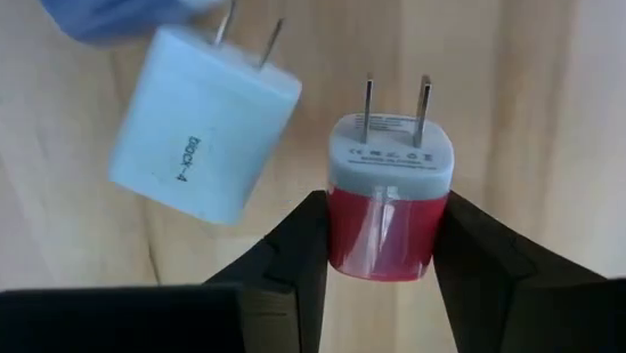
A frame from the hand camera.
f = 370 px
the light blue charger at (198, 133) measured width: 4 cm.
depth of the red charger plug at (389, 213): 8 cm.
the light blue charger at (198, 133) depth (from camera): 10 cm.
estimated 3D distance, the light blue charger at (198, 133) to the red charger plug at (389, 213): 5 cm.
